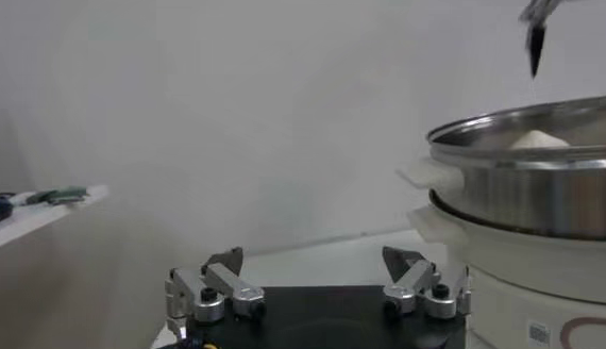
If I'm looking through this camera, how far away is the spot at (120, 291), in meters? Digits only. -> 0.764
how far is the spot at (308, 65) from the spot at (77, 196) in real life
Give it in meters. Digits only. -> 0.443
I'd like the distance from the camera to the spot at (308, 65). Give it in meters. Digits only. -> 0.653
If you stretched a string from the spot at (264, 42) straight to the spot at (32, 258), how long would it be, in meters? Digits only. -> 0.687
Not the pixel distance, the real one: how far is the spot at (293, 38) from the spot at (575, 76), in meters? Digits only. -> 0.519
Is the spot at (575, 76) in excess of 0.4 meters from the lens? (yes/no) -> Yes.
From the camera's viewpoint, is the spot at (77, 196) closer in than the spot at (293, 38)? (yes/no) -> Yes.
